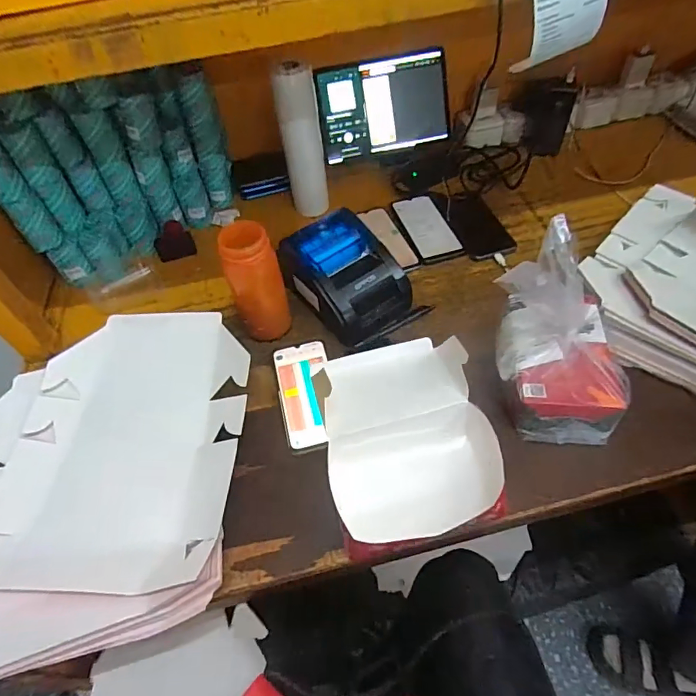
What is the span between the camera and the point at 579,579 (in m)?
1.065

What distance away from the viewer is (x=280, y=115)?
0.749 metres

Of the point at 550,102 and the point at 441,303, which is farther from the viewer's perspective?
the point at 550,102

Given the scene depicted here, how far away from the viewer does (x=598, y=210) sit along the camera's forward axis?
2.676 feet

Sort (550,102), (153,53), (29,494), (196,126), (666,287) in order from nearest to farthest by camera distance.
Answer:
(153,53) < (29,494) < (666,287) < (196,126) < (550,102)

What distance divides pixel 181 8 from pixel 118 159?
38.8 centimetres

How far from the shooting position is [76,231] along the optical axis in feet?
2.458

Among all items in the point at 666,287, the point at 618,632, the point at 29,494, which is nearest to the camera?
the point at 29,494

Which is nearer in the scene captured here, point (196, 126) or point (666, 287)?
point (666, 287)

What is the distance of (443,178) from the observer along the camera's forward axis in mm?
925

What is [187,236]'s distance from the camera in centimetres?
83.0

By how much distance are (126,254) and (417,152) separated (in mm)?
576

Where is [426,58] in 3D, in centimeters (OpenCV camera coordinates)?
(14.6, -54.3, 87.7)

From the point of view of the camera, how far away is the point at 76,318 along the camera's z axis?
740mm

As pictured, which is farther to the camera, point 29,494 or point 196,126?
point 196,126

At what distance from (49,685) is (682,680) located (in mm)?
1449

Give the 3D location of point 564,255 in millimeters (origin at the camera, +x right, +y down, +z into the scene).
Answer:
(239, -102, 517)

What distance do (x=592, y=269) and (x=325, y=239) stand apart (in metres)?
0.396

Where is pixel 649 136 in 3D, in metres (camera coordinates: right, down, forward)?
(0.608, -0.428, 0.947)

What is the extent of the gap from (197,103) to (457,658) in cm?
88.5

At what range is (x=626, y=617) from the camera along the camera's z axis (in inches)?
41.78

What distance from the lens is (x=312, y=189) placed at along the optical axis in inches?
32.71

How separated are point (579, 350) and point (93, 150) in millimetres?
752
